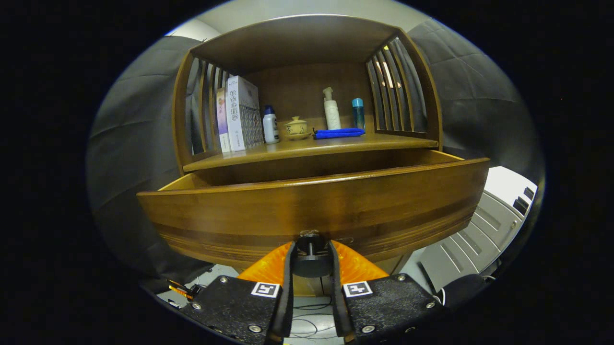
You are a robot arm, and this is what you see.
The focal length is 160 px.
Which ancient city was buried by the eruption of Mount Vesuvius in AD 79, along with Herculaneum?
Pompeii

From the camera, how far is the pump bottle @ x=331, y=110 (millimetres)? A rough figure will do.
about 448 mm

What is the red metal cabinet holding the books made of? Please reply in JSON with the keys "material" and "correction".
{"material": "wood", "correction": "The cabinet isn't red metal; it looks like brown wood."}

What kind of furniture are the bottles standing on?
A wooden cabinet shelf

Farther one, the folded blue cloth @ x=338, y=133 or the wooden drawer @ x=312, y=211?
the folded blue cloth

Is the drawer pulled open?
Yes, the drawer is pulled open.

